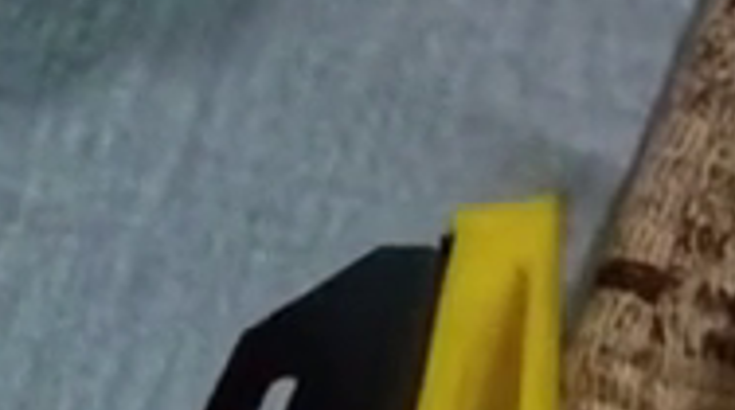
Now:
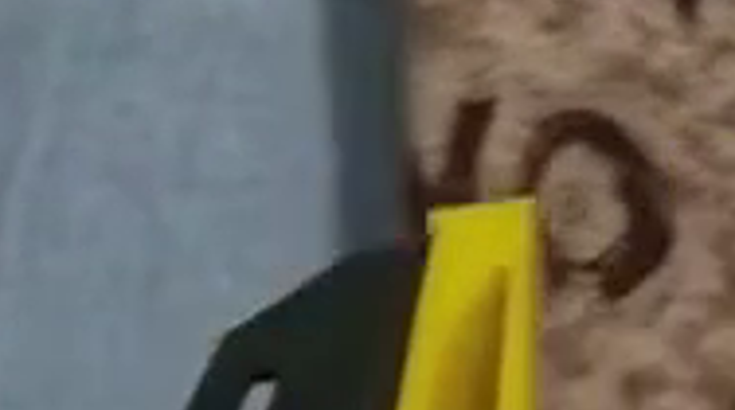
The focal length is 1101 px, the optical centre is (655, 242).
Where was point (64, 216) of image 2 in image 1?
out of view
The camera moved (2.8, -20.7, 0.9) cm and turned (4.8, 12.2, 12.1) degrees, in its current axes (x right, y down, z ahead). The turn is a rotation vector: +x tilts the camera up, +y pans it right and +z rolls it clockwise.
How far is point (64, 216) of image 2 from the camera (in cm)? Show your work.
Match in image 1: out of view, so can't triangulate
Depth by eye ≈ 22.6 cm
